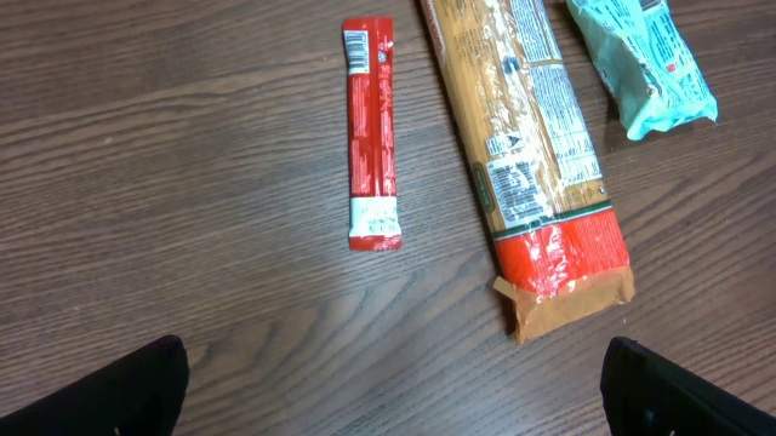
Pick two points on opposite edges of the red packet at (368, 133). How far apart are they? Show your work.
True span ~ 2.8 cm
Opposite edges: (350, 134), (394, 133)
Apparent span = sqrt((394 - 350)**2 + (134 - 133)**2) = 44 px
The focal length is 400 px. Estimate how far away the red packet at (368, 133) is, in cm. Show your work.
Depth = focal length * true span / apparent span = 400 * 2.8 / 44 = 25.5 cm
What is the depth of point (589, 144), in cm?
25.5
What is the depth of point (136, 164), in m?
0.239
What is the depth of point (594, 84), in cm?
29.6
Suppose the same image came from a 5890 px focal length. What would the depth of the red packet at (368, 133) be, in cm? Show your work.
Depth = focal length * true span / apparent span = 5890 * 2.8 / 44 = 374.8 cm
